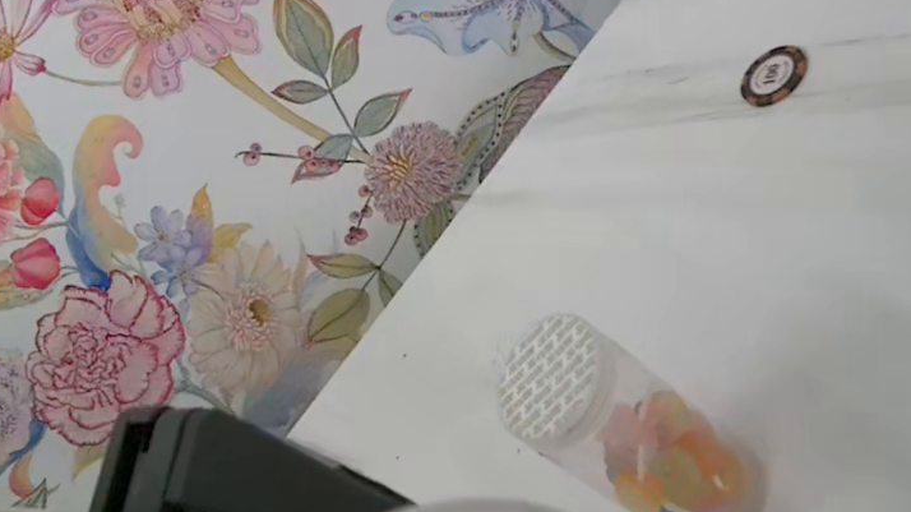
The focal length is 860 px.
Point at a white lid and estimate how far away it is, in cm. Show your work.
Pixel: (562, 363)
Edges: (531, 445), (581, 319)
Apparent size = √((581 − 531)² + (445 − 319)²) = 136 px
Actual size ≈ 5.3 cm
Distance = focal length × actual size ÷ apparent size = 860 × 5.3 ÷ 136 = 33.5 cm
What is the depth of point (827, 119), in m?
0.471
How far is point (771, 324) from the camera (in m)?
0.430
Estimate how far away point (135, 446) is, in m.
0.184
